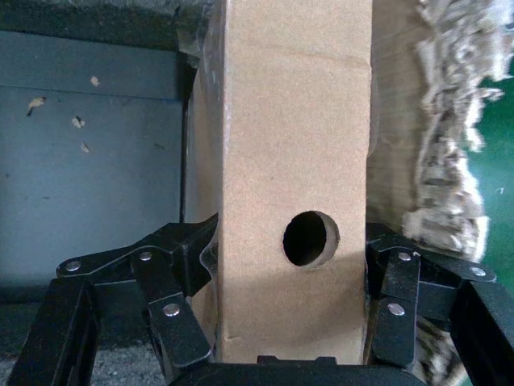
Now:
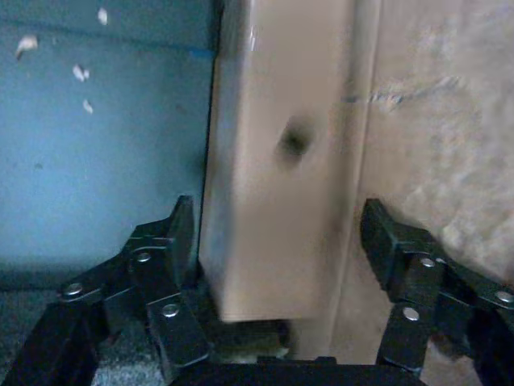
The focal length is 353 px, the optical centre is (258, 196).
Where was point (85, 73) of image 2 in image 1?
[81, 123]
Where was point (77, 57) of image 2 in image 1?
[75, 111]
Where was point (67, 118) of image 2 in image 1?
[68, 158]
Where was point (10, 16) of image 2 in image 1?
[23, 84]
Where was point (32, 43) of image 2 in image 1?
[40, 103]
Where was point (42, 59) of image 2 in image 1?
[47, 114]
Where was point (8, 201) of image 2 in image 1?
[21, 227]
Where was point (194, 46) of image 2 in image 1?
[167, 97]
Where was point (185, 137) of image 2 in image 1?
[164, 168]
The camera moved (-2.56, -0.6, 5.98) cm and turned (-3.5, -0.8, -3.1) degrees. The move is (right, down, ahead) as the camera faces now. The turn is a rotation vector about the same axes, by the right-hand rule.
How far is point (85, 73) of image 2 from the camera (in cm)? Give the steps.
In image 1: (81, 123)
Lens distortion: small
With the camera's turn undone = (81, 123) rotated by (3.5, 0.8, 3.1) degrees = (89, 91)
Parallax in y = 91 - 73 = 18 px
Pixels from centre = 91 - 196 = -105 px
Depth = (focal length × move down - pixels from centre × move ahead) / parallax = (353 × (-0.6) - (-105) × 5.98) / 18 = (-211.8 - (-627.9)) / 18 = 416.1 / 18 = 23.1 cm
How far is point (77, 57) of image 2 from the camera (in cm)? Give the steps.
In image 1: (75, 111)
Lens distortion: small
With the camera's turn undone = (75, 111) rotated by (3.5, 0.8, 3.1) degrees = (84, 79)
Parallax in y = 79 - 57 = 22 px
Pixels from centre = 79 - 196 = -117 px
Depth = (focal length × move down - pixels from centre × move ahead) / parallax = (353 × (-0.6) - (-117) × 5.98) / 22 = (-211.8 - (-699.66)) / 22 = 487.86 / 22 = 22.2 cm
